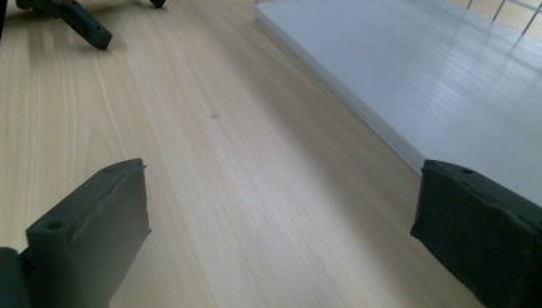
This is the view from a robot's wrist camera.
Relative to the camera, pixel <448, 21> sits at a depth of 279 mm.
The distance from the camera to pixel <306, 292> is 146 mm.
Pixel <306, 292> and pixel <448, 21> are 255 mm apart.
